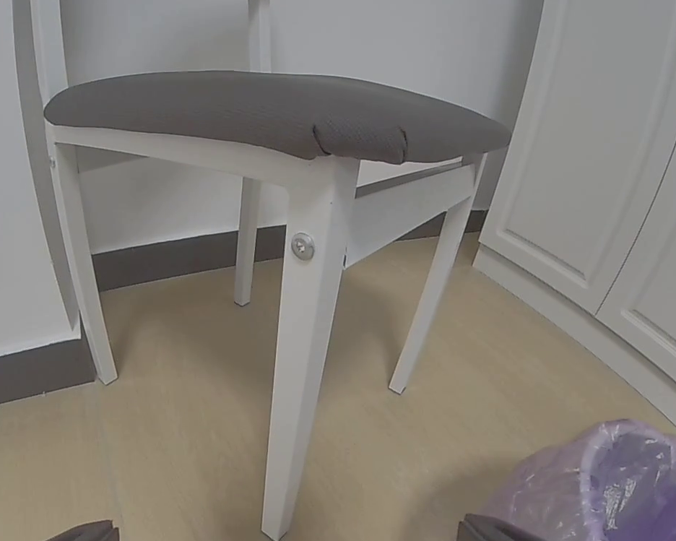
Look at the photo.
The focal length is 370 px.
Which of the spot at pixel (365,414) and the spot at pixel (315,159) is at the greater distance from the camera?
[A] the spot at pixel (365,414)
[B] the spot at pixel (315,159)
[A] the spot at pixel (365,414)
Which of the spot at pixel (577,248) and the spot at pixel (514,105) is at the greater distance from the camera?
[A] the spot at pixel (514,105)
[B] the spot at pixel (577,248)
[A] the spot at pixel (514,105)
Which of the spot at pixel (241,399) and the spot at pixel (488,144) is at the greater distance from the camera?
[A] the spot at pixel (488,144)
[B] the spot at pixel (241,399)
[B] the spot at pixel (241,399)
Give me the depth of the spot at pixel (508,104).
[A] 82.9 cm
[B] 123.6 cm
[B] 123.6 cm
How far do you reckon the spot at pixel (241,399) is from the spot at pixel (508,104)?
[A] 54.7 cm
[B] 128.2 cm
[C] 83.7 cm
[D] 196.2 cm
[B] 128.2 cm
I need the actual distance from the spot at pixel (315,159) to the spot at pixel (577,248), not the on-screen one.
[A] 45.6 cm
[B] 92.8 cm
[B] 92.8 cm
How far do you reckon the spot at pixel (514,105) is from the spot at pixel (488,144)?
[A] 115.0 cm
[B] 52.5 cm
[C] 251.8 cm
[A] 115.0 cm
